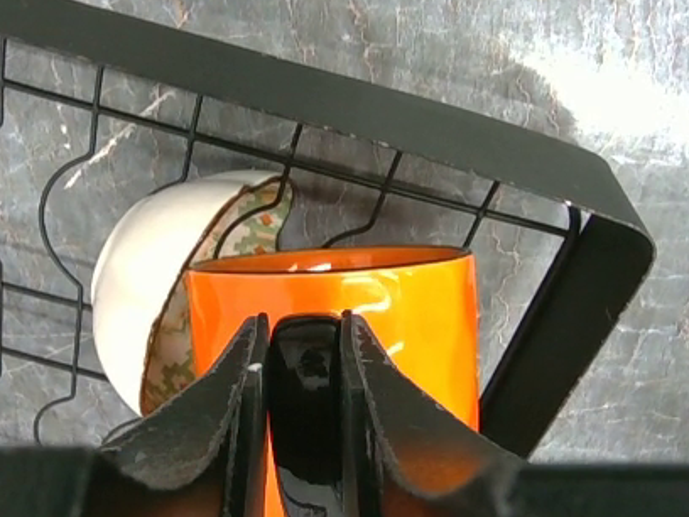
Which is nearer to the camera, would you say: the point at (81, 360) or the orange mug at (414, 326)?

The orange mug at (414, 326) is nearer.

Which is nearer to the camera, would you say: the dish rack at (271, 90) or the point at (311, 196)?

The dish rack at (271, 90) is nearer.

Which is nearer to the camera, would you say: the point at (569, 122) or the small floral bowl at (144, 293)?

The small floral bowl at (144, 293) is nearer.

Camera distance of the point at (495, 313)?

The camera is 287 mm from the point at (495, 313).

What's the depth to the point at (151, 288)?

Somewhere near 195 mm.

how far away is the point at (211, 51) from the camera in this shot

The point at (211, 51) sits about 201 mm away.

